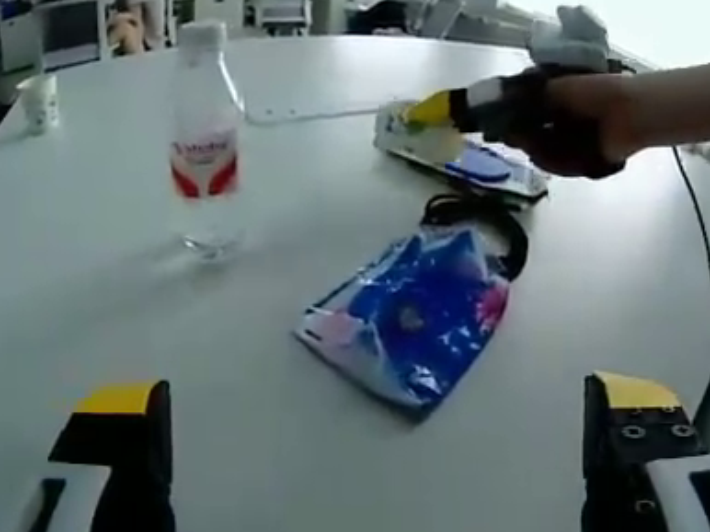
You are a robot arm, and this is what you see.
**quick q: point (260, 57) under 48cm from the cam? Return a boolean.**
False

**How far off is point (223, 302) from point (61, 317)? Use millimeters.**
131mm

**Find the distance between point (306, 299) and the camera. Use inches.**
11.0in

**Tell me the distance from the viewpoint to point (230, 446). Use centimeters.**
19.2cm

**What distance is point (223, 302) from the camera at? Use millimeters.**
266mm

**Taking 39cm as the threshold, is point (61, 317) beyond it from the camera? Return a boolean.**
False

